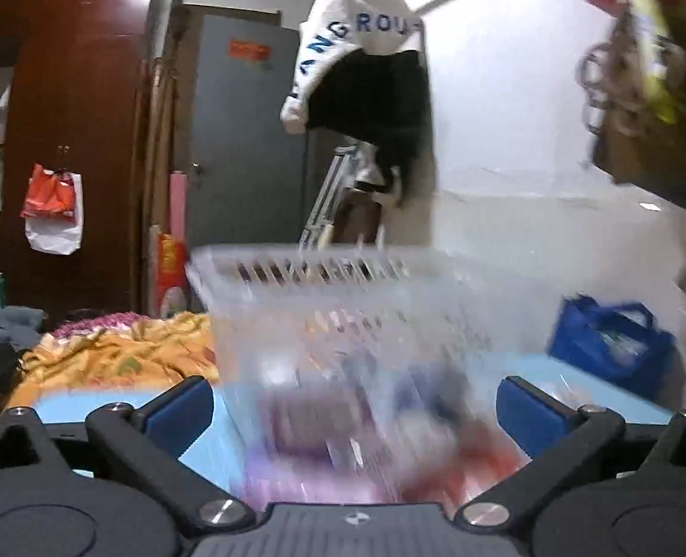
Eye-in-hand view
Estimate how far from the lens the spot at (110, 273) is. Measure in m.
2.18

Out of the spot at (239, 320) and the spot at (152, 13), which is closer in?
spot at (239, 320)

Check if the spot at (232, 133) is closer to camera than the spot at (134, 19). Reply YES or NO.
NO

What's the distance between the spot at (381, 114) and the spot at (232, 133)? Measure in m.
1.48

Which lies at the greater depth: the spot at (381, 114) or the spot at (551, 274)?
spot at (381, 114)

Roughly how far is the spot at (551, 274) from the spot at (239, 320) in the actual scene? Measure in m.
0.90

